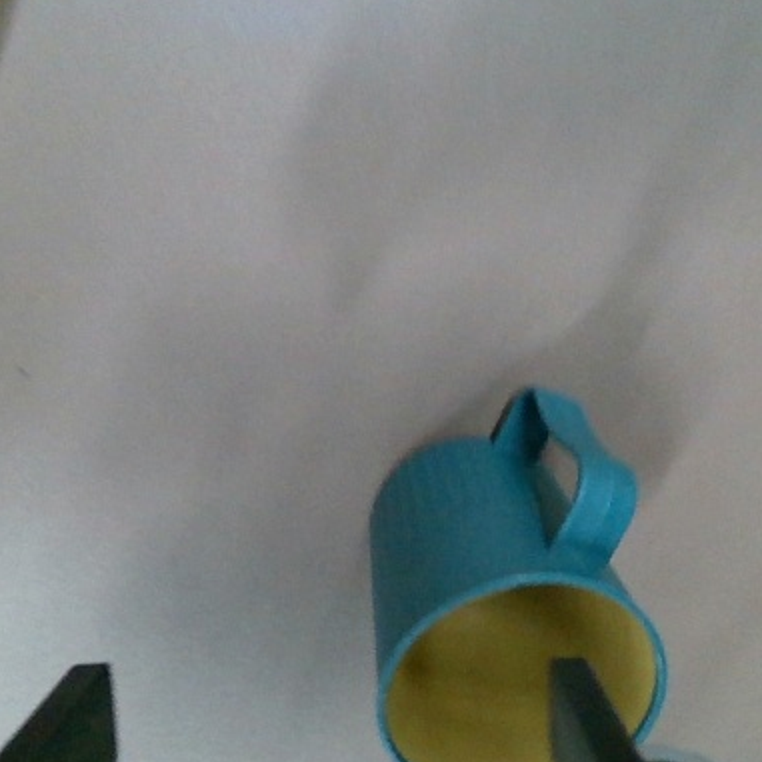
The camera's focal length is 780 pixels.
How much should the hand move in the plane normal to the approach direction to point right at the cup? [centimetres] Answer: Slide 3.8 centimeters right and 0.9 centimeters up.
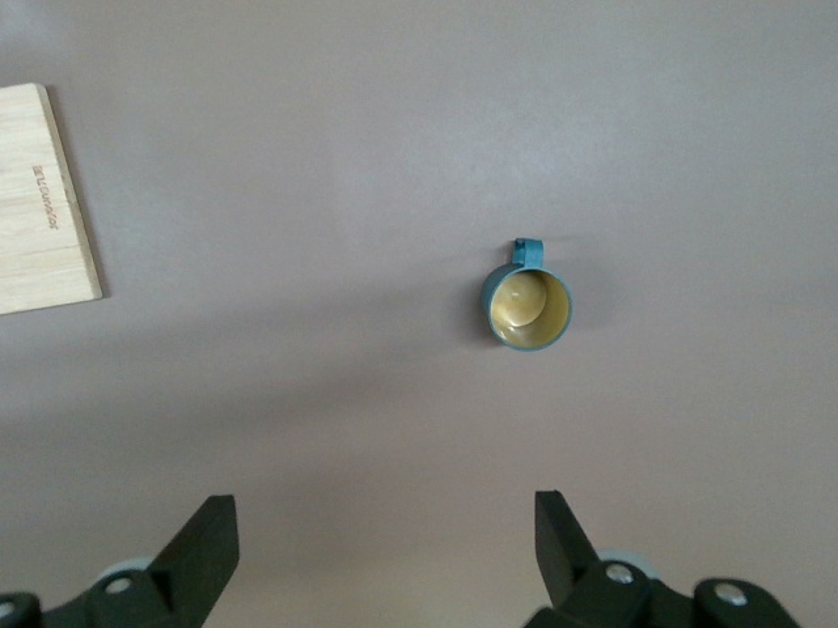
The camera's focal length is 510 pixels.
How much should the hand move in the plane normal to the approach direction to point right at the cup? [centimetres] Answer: Slide 13.7 centimeters right and 2.2 centimeters up.
